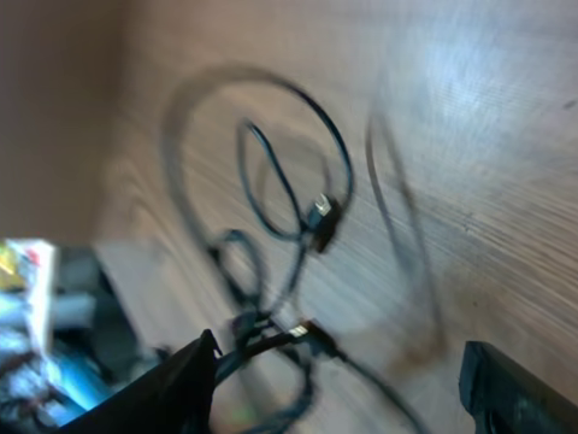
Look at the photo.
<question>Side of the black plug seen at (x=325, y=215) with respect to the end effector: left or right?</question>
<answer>left</answer>
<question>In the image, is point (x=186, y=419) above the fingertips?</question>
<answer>no</answer>
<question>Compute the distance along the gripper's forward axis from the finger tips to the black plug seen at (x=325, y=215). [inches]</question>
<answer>approximately 8.4 in</answer>
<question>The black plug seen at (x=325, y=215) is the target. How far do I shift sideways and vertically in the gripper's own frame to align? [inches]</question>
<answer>left 0.6 in, then down 2.3 in</answer>
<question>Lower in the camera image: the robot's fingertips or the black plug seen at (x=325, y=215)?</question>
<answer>the robot's fingertips</answer>
